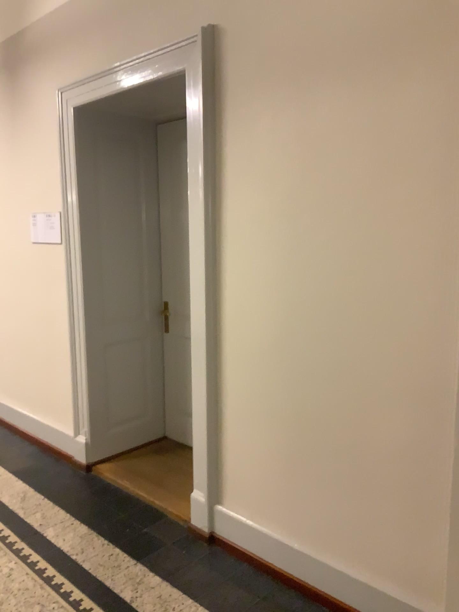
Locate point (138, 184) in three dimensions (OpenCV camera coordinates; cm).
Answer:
(-62, -80, 354)

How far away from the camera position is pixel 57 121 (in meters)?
3.32

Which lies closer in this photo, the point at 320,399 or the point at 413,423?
the point at 413,423

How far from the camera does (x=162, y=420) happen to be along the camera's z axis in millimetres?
3871

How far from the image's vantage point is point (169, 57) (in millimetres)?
2533

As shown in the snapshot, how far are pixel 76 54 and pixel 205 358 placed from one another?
2.08 metres

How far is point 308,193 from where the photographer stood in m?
2.10

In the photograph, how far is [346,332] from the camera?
6.69ft

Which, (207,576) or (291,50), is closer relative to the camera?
(291,50)

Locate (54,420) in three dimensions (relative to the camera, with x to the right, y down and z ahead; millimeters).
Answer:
(-1287, 901, 3799)

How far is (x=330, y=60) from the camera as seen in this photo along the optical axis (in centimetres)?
198

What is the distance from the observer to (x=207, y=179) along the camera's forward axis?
243cm

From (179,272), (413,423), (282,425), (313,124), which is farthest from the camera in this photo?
(179,272)

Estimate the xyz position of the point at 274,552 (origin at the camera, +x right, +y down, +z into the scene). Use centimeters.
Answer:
(21, 116, 234)

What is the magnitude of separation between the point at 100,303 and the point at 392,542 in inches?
89.0

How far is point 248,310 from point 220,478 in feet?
2.95

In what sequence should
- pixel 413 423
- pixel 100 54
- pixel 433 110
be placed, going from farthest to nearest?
1. pixel 100 54
2. pixel 413 423
3. pixel 433 110

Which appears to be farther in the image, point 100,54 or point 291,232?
point 100,54

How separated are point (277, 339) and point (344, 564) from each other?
0.97m

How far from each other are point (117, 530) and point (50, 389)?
4.71ft

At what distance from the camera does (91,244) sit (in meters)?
3.32

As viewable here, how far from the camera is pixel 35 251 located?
3.81 meters

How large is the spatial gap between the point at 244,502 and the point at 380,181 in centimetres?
163
